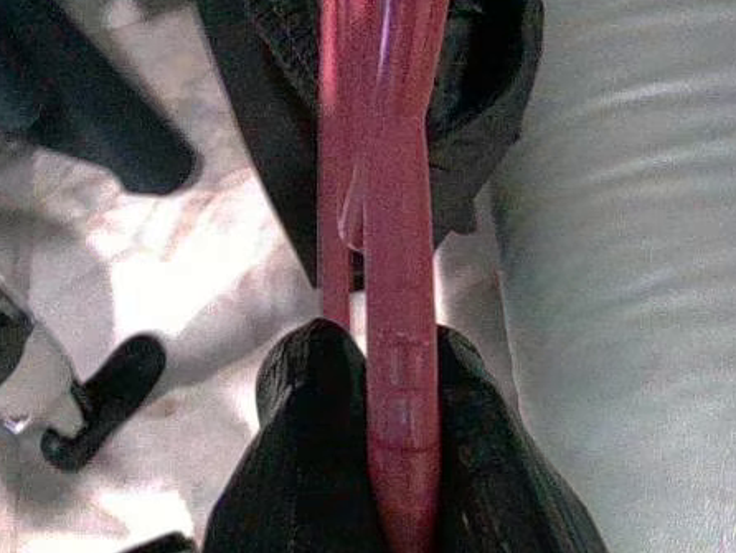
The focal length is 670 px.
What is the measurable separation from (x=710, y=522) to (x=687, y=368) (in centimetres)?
6.6

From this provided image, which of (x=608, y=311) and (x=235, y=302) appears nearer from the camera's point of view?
(x=608, y=311)

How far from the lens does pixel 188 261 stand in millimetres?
798

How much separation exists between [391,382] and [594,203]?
0.317m

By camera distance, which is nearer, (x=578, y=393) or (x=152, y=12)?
(x=578, y=393)

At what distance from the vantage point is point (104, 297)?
2.595 ft

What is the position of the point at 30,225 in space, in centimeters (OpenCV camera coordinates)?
(-43.8, -6.7, 83.7)

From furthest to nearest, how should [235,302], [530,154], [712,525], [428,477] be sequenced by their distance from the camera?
[235,302]
[530,154]
[712,525]
[428,477]

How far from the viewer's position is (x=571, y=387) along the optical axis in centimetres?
34.0

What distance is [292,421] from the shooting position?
2.66 inches

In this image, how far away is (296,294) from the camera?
0.772m

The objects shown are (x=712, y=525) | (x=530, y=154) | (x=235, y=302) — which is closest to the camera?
(x=712, y=525)

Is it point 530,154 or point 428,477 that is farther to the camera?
point 530,154

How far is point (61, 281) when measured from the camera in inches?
31.66

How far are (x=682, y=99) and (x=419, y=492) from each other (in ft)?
1.157

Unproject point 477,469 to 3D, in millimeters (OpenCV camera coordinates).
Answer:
(10, 18, 62)

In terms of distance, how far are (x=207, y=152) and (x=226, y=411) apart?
0.336 meters

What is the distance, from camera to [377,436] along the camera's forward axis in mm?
64

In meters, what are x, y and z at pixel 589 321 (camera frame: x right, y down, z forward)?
(0.111, 0.023, 0.341)

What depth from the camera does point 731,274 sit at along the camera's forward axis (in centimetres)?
32.1

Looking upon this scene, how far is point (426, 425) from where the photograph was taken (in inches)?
2.50

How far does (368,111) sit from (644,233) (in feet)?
0.962

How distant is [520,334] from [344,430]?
1.123ft
